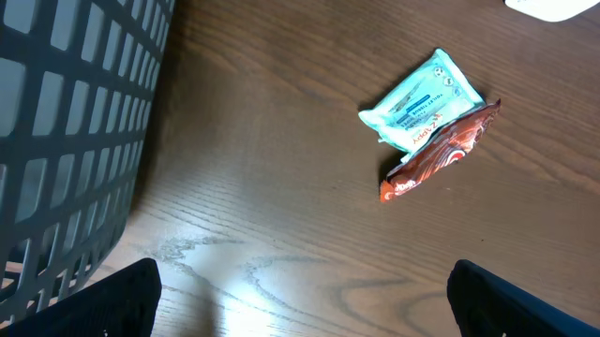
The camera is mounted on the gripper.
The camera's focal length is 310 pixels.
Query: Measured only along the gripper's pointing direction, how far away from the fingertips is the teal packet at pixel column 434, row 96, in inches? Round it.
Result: 11 in
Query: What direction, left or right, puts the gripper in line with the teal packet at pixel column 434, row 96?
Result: Right
